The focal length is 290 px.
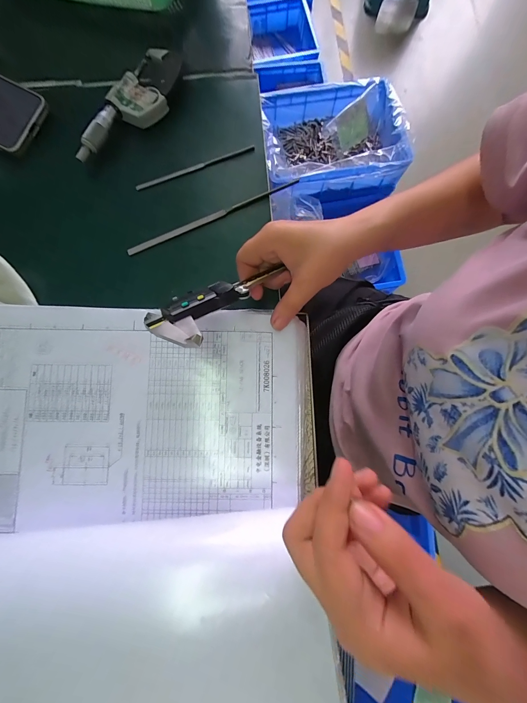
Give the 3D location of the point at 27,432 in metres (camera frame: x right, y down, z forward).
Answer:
(-0.209, 0.071, 0.258)

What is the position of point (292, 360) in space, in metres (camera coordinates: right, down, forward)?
(0.027, 0.008, 0.271)

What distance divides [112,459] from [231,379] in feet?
0.413

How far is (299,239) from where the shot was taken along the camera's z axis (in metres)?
0.243

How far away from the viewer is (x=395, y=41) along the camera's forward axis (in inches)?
50.89

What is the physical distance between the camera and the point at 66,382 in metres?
0.262

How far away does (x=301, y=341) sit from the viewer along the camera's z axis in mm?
282

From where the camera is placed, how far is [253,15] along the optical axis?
1.119 m

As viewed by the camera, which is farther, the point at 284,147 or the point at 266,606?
the point at 284,147

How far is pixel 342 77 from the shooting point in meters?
1.288

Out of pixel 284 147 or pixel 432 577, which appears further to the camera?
pixel 284 147

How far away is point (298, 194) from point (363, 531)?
896mm

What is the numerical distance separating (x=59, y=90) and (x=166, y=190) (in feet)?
0.568

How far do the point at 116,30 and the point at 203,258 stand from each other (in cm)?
32.2

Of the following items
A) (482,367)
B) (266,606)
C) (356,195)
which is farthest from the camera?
(356,195)

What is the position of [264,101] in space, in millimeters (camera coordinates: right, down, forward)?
(2, -728, 849)

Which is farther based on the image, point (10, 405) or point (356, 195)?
point (356, 195)

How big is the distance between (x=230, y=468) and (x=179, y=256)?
22.1 centimetres

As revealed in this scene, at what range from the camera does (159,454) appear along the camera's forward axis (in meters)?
0.259

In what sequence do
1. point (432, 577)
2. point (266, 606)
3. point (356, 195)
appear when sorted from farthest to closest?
point (356, 195), point (266, 606), point (432, 577)

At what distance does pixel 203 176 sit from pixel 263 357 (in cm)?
22.0

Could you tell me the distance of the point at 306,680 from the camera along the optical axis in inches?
7.65

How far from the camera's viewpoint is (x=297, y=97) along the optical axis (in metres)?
0.844
